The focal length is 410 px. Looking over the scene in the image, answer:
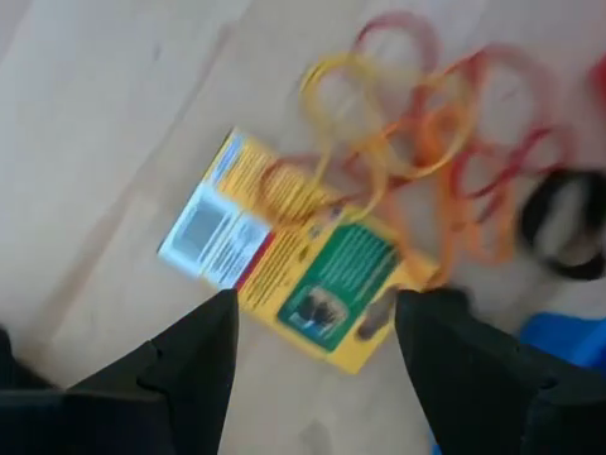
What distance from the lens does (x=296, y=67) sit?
19.3 cm

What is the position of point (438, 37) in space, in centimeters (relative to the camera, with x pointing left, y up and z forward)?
(-6.2, 8.7, 19.0)

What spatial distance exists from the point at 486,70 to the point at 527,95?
2.2 cm

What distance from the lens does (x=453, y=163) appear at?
0.635 ft

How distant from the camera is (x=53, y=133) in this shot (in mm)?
198

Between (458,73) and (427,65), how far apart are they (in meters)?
0.01

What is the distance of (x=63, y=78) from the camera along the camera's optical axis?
19.5 cm

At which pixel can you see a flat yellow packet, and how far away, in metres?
[291,258], 0.193 metres

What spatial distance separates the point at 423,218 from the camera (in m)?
0.20

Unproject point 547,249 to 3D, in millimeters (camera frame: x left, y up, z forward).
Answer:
(-117, -11, 201)

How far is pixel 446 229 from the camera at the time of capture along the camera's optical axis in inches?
7.83

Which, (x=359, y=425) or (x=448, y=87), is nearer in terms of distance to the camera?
(x=448, y=87)

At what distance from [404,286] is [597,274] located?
85mm

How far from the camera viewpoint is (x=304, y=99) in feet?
0.64

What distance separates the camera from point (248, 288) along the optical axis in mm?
195

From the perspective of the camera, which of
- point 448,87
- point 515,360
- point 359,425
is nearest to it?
point 515,360

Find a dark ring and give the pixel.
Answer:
(567, 220)

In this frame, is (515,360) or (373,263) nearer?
(515,360)

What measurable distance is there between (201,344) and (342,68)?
157 millimetres
